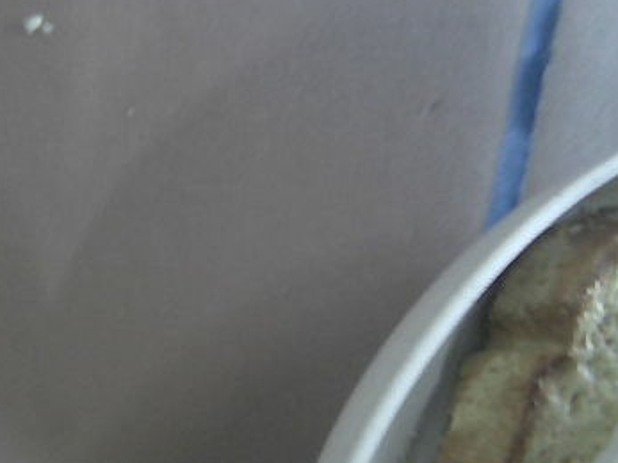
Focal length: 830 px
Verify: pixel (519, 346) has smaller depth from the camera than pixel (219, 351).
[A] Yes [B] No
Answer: A
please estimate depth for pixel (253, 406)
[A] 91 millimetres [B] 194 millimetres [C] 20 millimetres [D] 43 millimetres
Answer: B
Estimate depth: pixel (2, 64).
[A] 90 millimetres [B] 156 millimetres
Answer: B
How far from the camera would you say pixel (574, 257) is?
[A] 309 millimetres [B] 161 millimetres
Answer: B
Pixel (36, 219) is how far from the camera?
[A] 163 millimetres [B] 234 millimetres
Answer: A
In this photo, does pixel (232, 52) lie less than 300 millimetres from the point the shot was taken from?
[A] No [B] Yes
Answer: B
